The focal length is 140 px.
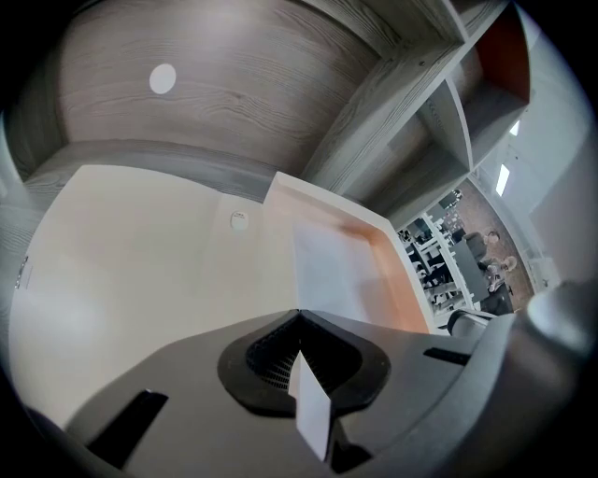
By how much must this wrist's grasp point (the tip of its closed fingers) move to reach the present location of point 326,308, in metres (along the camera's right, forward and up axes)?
(0.026, 0.044, -0.026)

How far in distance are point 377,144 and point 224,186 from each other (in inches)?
8.10

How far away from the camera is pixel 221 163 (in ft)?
0.663

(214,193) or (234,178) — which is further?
(234,178)

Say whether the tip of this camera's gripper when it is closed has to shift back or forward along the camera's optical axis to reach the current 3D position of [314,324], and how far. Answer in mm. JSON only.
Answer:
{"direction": "back", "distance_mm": 24}

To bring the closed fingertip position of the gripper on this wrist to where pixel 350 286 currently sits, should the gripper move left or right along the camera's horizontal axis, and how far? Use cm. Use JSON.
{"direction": "right", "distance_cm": 6.8}

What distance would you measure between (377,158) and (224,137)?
33.5 cm

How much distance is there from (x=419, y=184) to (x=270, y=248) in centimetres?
39.0

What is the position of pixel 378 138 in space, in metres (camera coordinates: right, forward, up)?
(0.096, 0.132, 0.121)

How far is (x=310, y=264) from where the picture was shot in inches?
7.03

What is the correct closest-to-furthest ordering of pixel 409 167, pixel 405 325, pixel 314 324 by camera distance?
pixel 314 324 < pixel 405 325 < pixel 409 167

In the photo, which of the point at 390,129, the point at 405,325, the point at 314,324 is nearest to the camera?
the point at 314,324

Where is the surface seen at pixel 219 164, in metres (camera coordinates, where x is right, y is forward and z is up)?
(-0.129, 0.198, 0.125)

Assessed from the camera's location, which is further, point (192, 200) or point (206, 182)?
point (206, 182)

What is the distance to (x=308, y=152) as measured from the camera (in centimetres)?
25.8

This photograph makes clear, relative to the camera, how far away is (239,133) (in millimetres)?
202

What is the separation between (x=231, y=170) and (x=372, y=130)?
21.4 centimetres

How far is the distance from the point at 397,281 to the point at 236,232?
0.772ft

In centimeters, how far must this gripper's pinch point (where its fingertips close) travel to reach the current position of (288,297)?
3.7

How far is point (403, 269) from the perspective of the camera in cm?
17.5

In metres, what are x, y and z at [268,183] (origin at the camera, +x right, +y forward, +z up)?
(-0.050, 0.229, 0.098)

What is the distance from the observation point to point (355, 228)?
0.237 m

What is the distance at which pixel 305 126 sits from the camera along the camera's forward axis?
21.3 cm

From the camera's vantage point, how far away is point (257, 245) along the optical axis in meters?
0.156

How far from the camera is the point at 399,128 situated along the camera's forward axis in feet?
0.378

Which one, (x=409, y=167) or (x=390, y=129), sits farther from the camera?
(x=409, y=167)

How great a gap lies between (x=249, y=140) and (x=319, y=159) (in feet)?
0.433
